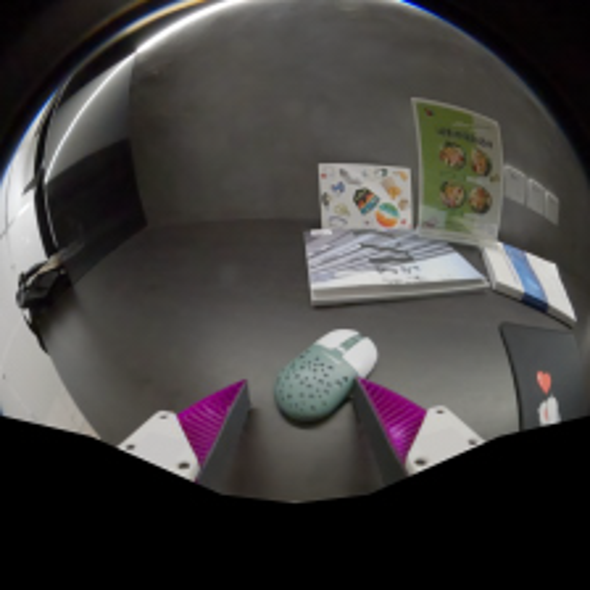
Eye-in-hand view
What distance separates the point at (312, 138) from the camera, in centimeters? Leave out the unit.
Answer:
44.2
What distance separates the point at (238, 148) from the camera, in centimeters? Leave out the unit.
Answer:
50.0
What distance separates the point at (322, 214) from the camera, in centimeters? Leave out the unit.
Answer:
47.9
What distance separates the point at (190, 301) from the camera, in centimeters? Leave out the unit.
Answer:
33.0
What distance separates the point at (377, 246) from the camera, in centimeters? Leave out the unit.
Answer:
39.6
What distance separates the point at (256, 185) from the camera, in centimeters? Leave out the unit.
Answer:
55.1
